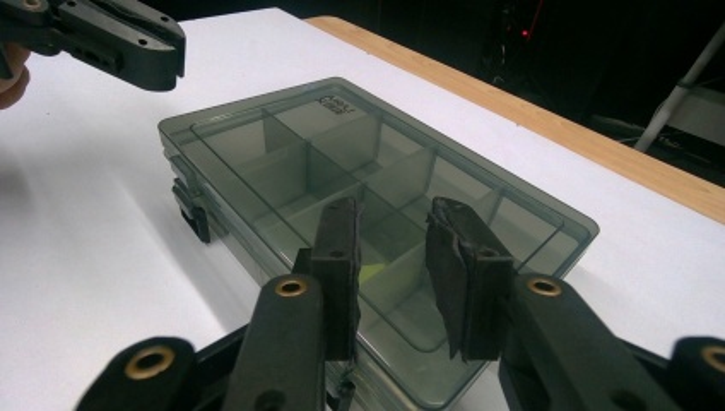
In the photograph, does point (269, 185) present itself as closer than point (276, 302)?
No

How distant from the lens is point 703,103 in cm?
121.9

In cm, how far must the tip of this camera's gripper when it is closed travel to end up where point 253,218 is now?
7.1

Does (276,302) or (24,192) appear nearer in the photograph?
(276,302)

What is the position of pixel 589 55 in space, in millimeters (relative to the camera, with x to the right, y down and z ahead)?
(860, -566, 1396)

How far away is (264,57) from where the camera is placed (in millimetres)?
410

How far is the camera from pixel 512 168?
28.9 cm

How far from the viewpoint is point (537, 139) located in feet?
1.060

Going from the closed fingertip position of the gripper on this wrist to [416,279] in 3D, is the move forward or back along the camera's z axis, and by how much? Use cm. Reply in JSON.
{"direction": "forward", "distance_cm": 3.5}

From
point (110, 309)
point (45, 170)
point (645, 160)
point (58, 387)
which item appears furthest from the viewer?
point (645, 160)

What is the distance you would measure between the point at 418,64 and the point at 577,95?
1.294 metres

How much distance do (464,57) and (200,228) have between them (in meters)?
1.456

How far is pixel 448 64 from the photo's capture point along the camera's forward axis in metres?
1.483

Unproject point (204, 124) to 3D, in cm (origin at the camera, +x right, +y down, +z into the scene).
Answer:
(-8.8, -4.6, 20.8)

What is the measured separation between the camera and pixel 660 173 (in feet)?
1.110

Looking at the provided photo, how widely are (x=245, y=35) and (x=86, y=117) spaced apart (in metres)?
0.226

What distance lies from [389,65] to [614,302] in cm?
32.1

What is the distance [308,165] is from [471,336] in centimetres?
16.8

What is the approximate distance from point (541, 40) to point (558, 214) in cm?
183.4

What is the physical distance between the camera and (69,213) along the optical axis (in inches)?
8.56

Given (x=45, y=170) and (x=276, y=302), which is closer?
(x=276, y=302)

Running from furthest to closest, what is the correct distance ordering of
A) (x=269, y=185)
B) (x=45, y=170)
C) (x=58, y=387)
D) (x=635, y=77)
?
(x=635, y=77)
(x=45, y=170)
(x=269, y=185)
(x=58, y=387)

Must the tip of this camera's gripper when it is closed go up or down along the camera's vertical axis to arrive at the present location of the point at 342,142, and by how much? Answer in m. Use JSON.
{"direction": "up", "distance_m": 0.047}

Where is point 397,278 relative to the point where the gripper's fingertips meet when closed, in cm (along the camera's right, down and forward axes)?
(0.5, 2.2, 3.5)

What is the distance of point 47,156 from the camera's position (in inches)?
9.94

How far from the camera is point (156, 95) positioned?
329 millimetres

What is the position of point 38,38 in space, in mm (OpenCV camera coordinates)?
(-132, -68, 152)
